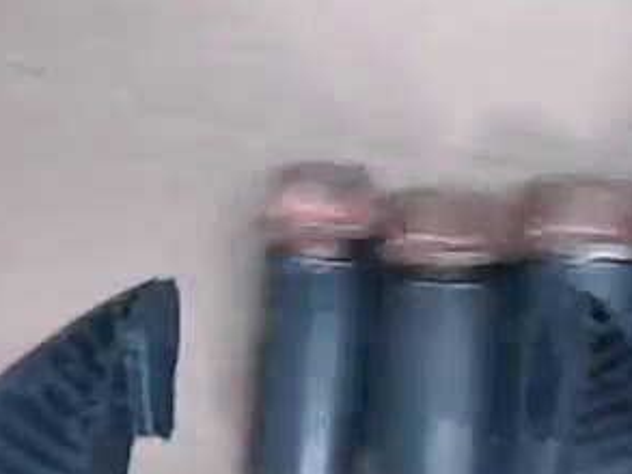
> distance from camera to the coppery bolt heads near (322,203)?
It's 17 centimeters away.
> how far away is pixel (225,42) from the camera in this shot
Roughly 18 centimeters from the viewpoint.
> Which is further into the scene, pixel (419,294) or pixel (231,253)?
pixel (231,253)
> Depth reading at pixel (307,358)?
Roughly 16 centimeters.
